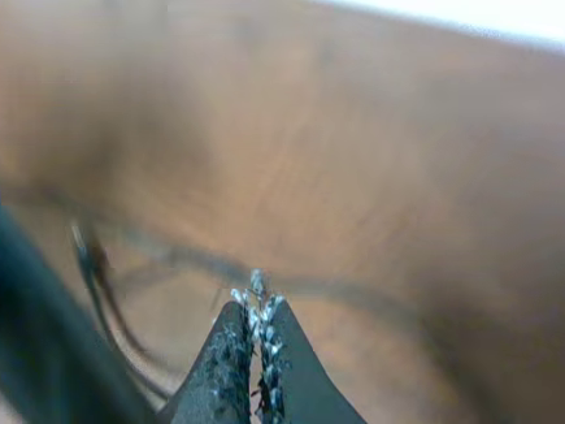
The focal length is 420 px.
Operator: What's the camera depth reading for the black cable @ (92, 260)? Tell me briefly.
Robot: Looks like 0.297 metres.
